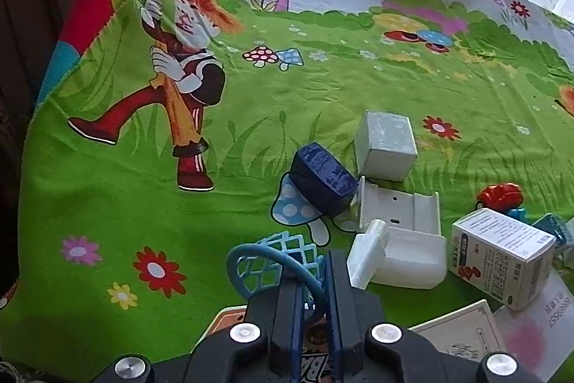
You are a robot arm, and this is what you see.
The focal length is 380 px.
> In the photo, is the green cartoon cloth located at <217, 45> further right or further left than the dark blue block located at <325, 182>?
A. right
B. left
B
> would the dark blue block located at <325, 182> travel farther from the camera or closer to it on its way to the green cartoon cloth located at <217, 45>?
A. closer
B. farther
B
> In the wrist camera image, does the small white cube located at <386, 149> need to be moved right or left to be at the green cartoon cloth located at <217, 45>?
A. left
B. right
A
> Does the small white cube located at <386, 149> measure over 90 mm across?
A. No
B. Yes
A
